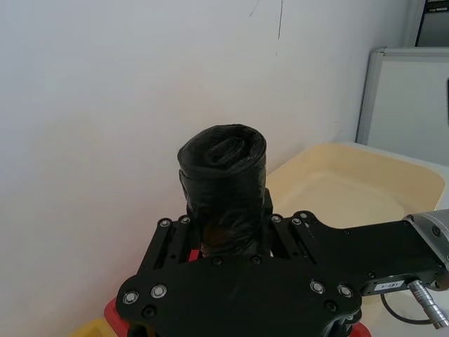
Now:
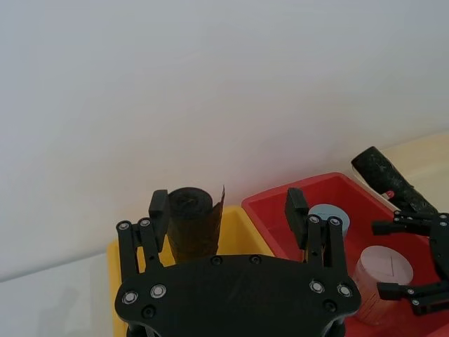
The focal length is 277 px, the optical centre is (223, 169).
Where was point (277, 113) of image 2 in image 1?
[117, 190]
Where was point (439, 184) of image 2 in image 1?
[304, 203]
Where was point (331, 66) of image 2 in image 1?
[166, 126]
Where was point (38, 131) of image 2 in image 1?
out of view
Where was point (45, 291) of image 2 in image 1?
out of view
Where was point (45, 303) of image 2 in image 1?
out of view
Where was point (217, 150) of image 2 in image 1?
[46, 256]
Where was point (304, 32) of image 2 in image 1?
[119, 100]
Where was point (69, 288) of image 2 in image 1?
out of view
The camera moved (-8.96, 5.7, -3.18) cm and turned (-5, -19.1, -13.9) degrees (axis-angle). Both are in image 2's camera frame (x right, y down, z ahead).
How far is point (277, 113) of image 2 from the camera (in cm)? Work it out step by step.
Match in image 1: (117, 190)
Lens distortion: small
With the camera's turn undone = (117, 190) rotated by (5, 19.1, 13.9) degrees = (214, 152)
Shift in x = 214 − 277 = -63 px
Pixels from centre = 214 − 223 = -9 px
Depth = (focal length × move right − pixels from centre × move ahead) / shift = (277 × (-8.96) − (-9) × (-3.18)) / (-63) = (-2481.92 − 28.62) / (-63) = -2510.54 / (-63) = 39.8 cm
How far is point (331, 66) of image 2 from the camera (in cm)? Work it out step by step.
Match in image 1: (166, 126)
Lens distortion: small
With the camera's turn undone = (166, 126) rotated by (5, 19.1, 13.9) degrees = (273, 100)
Shift in x = 273 − 331 = -58 px
Pixels from centre = 273 − 223 = 50 px
Depth = (focal length × move right − pixels from centre × move ahead) / shift = (277 × (-8.96) − 50 × (-3.18)) / (-58) = (-2481.92 − (-159)) / (-58) = -2322.92 / (-58) = 40.1 cm
